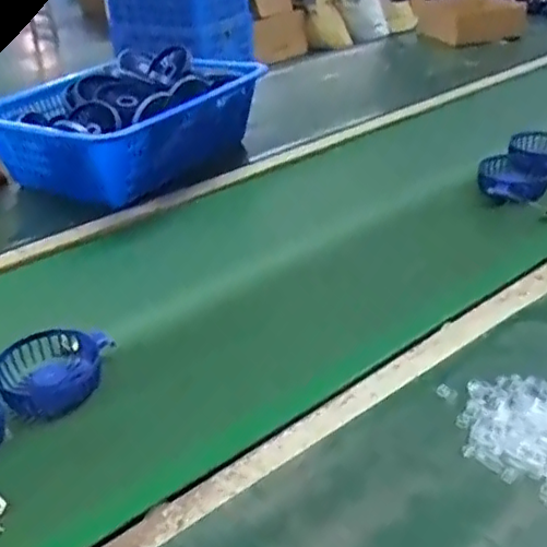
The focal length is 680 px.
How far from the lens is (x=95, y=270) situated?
113.7cm

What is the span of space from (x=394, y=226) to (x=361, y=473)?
1.531 ft

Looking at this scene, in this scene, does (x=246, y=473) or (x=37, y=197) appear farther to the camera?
(x=37, y=197)

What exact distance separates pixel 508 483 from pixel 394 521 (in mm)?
90

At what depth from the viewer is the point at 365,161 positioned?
5.451 ft

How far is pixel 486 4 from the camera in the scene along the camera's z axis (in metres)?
1.545

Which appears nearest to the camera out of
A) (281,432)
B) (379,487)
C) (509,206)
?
(379,487)

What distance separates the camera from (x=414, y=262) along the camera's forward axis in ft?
2.997

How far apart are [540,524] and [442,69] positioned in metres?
1.031

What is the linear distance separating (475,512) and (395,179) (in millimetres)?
1308

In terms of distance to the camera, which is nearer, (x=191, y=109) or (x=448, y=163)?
(x=191, y=109)

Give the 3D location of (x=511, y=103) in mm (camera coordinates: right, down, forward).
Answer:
(470, -337, 1367)

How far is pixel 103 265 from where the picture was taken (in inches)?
44.92

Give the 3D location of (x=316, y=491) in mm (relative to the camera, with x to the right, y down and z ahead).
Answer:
(29, 150, 470)

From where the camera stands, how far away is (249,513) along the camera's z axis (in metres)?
0.452

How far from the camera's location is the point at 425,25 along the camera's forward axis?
168.5cm

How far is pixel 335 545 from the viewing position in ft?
1.425

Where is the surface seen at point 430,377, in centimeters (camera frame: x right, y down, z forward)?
(13.0, 8.6, 57.2)

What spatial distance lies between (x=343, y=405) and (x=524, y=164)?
1.703 feet

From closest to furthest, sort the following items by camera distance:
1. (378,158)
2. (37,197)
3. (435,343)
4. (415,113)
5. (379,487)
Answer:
(379,487), (435,343), (37,197), (415,113), (378,158)

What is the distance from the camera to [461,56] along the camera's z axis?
4.404ft

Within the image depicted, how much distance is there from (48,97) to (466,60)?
0.799 m

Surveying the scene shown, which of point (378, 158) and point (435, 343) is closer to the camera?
point (435, 343)
